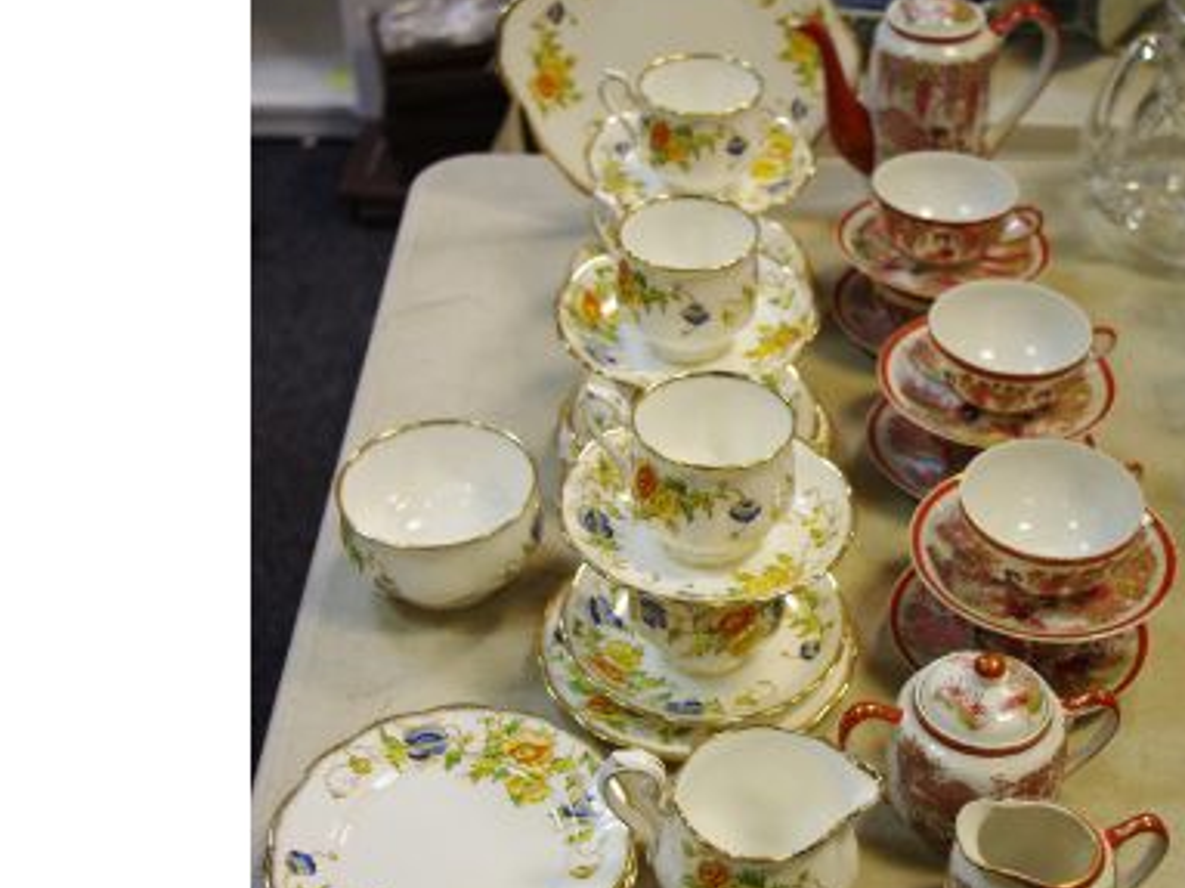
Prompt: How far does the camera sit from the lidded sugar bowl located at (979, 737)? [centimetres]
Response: 120.6 cm

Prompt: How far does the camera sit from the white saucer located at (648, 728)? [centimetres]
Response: 128.8 cm

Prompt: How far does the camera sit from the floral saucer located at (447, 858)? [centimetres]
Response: 123.2 cm

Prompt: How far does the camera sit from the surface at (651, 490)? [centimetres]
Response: 124.7 cm

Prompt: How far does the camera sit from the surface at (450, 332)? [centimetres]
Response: 160.0 cm

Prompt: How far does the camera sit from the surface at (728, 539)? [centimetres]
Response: 124.7 cm

